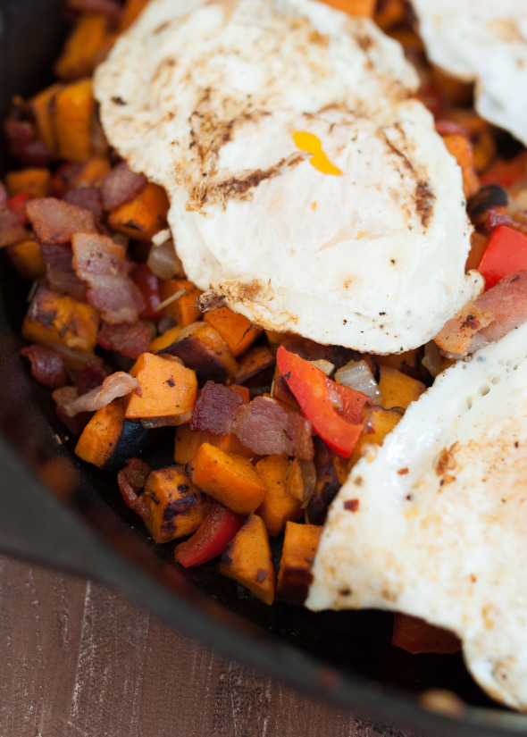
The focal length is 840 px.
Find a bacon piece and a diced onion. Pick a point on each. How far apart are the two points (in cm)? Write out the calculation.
Bacon piece: pixel (107, 278), depth ≈ 22.1 cm
Diced onion: pixel (359, 380), depth ≈ 20.9 cm
Gap in the image plane ≈ 7.0 cm
Depth gap = 22.1 − 20.9 = 1.2 cm
Straight-line distance = √(gap in the image plane² + depth gap²) = √(7.0² + 1.2²) = 7.1 cm
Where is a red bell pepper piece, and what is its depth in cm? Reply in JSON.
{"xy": [324, 402], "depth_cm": 19.8}
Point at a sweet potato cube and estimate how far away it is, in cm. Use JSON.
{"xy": [251, 559], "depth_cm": 19.5}
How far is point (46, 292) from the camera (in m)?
0.22
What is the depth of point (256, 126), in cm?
22.3
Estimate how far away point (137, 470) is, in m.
0.21
